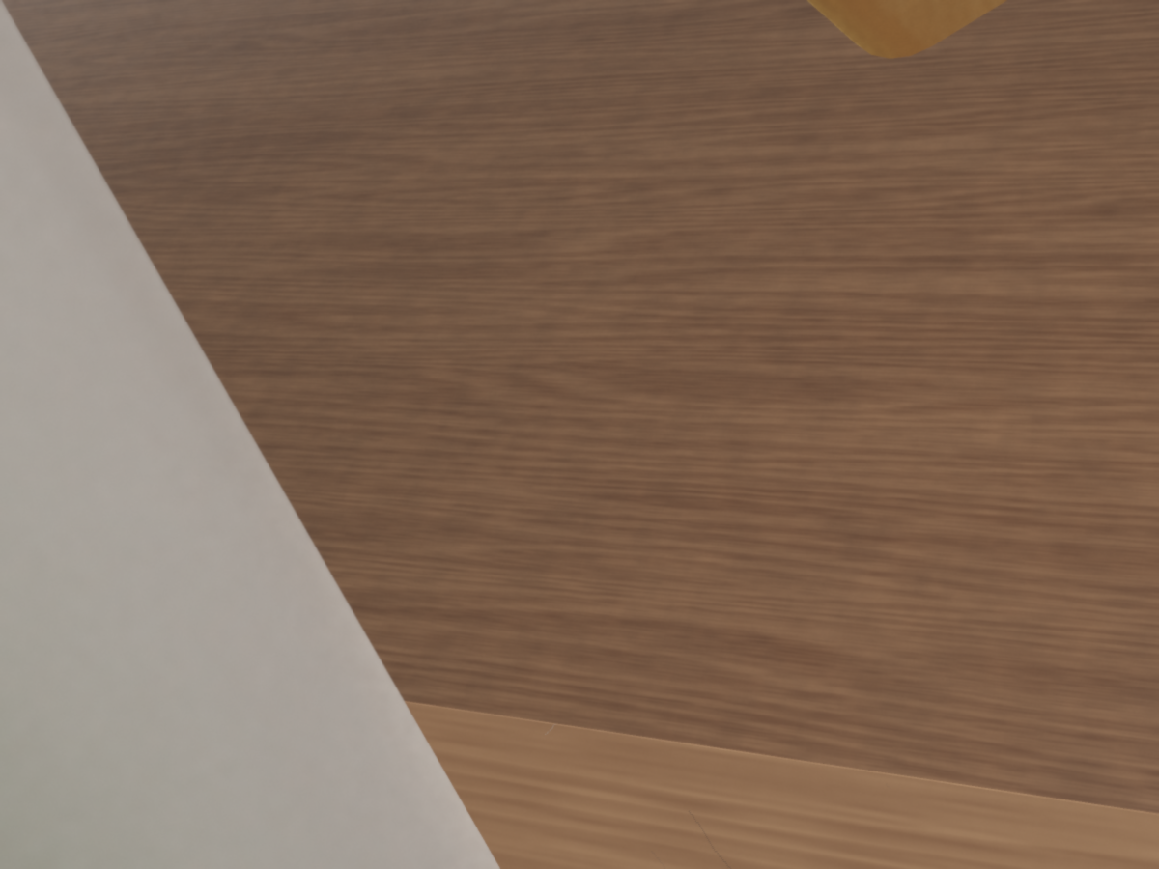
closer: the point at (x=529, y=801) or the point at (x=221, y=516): the point at (x=221, y=516)
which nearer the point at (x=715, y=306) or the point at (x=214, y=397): the point at (x=214, y=397)
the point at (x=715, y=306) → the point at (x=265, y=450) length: 64.7 cm
